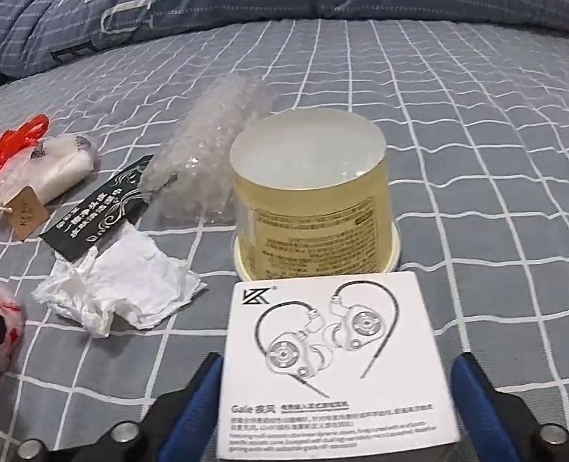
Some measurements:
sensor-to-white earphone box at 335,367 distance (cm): 10.5
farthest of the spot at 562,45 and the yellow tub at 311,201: spot at 562,45
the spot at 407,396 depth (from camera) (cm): 9.4
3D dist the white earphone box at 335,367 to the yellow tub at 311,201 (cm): 5.8
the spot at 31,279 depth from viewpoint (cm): 21.8
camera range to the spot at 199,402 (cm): 9.0
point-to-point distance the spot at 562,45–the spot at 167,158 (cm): 81.0
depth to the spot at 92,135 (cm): 36.4
